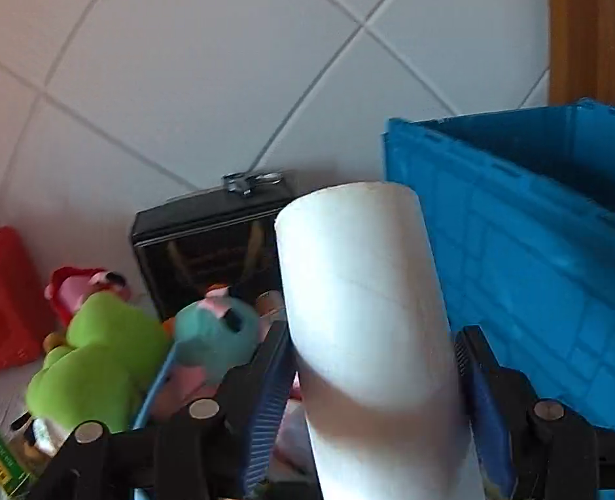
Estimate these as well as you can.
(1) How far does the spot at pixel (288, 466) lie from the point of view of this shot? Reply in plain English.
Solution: The camera sees the spot at pixel (288, 466) at a depth of 0.363 metres.
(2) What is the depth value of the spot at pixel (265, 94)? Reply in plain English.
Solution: The estimated depth of the spot at pixel (265, 94) from the camera is 0.668 metres.
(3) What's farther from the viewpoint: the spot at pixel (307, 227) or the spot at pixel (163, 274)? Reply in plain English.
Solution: As for the spot at pixel (307, 227) and the spot at pixel (163, 274), the farther away is the spot at pixel (163, 274).
